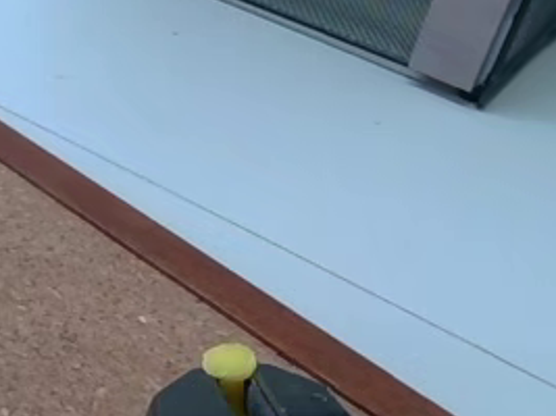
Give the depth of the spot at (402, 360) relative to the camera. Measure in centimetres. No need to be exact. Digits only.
27
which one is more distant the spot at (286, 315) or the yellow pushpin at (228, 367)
spot at (286, 315)
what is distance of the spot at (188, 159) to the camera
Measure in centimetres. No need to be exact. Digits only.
35
